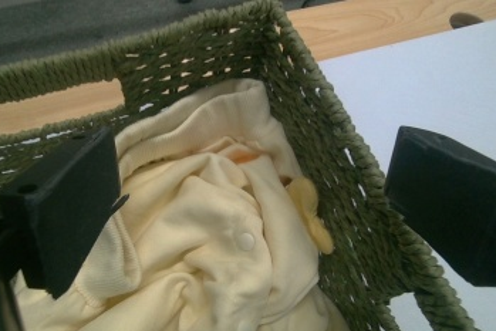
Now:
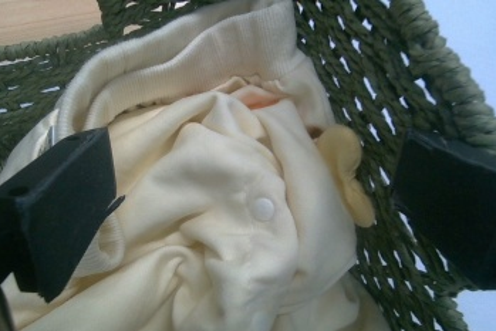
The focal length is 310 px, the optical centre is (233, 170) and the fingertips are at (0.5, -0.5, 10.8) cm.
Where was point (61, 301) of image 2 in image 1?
[92, 318]
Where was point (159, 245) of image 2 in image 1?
[168, 272]
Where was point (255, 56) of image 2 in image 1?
[239, 123]
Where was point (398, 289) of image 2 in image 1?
[356, 302]
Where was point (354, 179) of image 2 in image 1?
[316, 217]
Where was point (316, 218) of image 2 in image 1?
[285, 247]
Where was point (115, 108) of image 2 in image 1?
[134, 166]
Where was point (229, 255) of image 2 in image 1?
[220, 277]
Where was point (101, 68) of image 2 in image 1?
[125, 140]
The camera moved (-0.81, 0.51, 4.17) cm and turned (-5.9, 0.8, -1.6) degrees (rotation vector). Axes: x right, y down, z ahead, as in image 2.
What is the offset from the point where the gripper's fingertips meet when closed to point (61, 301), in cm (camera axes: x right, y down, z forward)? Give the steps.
Match in image 1: (92, 318)
Lens distortion: small
Corrected for the turn = (92, 318) rotated by (5.9, -0.8, 1.6) degrees = (89, 277)
Disparity in x = 89 − 61 = 28 px
Pixels from centre = 89 − 233 = -144 px
Depth = (focal length × move right − pixels from centre × move ahead) / disparity = (310 × (-0.81) − (-144) × 4.17) / 28 = (-251.1 − (-600.48)) / 28 = 349.38 / 28 = 12.5 cm
Right of the camera = (x − centre x) × depth / focal length = (61 − 233) × 12.5 / 310 = -6.9 cm
Down from the camera = (y − centre y) × depth / focal length = (301 − 170) × 12.5 / 310 = 5.3 cm
From the fingertips = (right, down, depth) − fingertips = (-6.9, 5.3, 12.5) − (0.5, -0.5, 10.8) = (-7.4, 5.8, 1.7) cm
Between the fingers? no
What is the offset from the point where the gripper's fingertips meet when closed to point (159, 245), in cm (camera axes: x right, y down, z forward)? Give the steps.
Match in image 1: (168, 272)
Lens distortion: small
Corrected for the turn = (168, 272) rotated by (5.9, -0.8, 1.6) degrees = (163, 236)
Disparity in y = 236 − 245 = -9 px, too small to triangulate
Depth ≈ 13.7 cm
Right of the camera = (x − centre x) × depth / focal length = (159 − 233) × 13.7 / 310 = -3.3 cm
Down from the camera = (y − centre y) × depth / focal length = (245 − 170) × 13.7 / 310 = 3.3 cm
From the fingertips = (right, down, depth) − fingertips = (-3.3, 3.3, 13.7) − (0.5, -0.5, 10.8) = (-3.8, 3.8, 2.9) cm
Between the fingers? no
